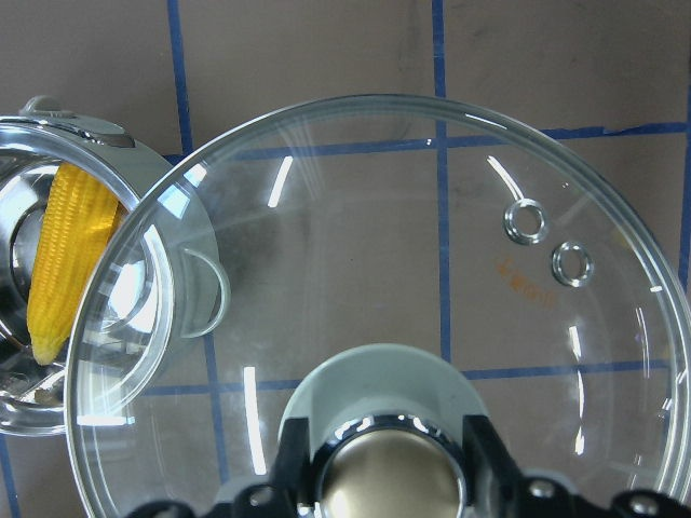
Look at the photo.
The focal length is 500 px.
### Please tell me whether the spot at x=133, y=446 or the spot at x=513, y=396 is farther from the camera.
The spot at x=513, y=396.

### Which object has the greater depth, the spot at x=410, y=260 or the spot at x=213, y=147?
The spot at x=410, y=260.

### Camera-to-spot at x=543, y=384 range?
About 50.0 centimeters.

